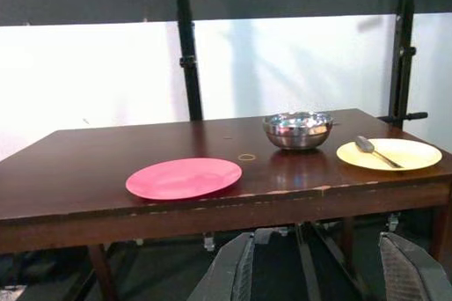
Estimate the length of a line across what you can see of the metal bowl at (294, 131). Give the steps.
True size ~ 14.6 cm
Endpoints: (264, 131), (331, 131)
Apparent size = 331 - 264 = 67 px
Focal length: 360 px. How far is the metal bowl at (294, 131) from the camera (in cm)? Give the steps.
Distance = focal length * true size / apparent size = 360 * 14.6 / 67 = 78.4 cm
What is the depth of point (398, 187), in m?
0.627
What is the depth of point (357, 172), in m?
0.654
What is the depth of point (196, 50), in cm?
147.7
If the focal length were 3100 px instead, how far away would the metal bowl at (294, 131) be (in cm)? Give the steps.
Distance = focal length * true size / apparent size = 3100 * 14.6 / 67 = 675.5 cm
